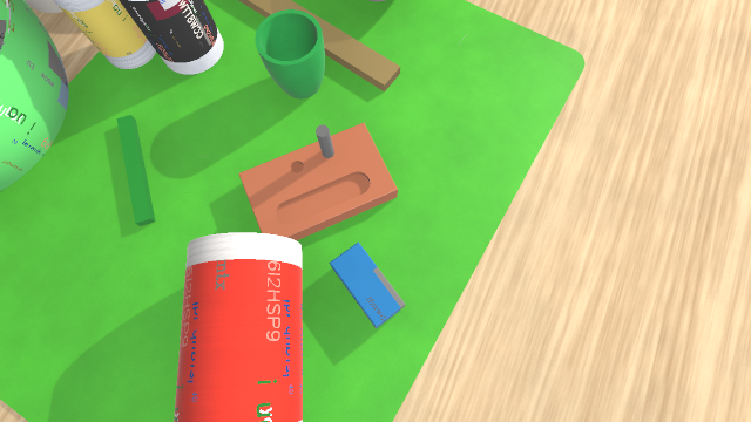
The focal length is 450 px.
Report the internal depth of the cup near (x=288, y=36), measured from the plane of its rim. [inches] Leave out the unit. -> 2
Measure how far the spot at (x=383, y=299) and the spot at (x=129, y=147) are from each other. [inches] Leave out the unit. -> 9
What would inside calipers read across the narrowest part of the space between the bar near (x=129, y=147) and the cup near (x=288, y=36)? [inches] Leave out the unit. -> 4
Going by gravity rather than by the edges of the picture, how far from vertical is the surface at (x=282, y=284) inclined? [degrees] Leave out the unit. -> 37
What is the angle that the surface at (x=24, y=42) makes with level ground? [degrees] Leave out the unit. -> 89
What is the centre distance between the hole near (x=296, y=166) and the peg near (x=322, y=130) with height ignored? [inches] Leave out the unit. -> 1
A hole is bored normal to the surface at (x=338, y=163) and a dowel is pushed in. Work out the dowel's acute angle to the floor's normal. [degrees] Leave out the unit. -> 0
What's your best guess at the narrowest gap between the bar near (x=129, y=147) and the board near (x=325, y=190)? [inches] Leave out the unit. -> 3
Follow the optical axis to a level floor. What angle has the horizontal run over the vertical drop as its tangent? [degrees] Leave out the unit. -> 19
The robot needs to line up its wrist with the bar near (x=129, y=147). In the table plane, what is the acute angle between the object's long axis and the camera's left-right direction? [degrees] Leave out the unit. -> 71
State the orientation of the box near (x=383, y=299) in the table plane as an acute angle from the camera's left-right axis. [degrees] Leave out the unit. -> 53
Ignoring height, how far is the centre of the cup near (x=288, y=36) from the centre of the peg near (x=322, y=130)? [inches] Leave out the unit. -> 3
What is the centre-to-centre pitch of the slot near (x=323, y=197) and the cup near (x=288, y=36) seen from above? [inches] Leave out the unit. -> 4
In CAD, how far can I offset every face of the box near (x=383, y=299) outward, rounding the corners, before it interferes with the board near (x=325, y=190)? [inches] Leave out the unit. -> 1
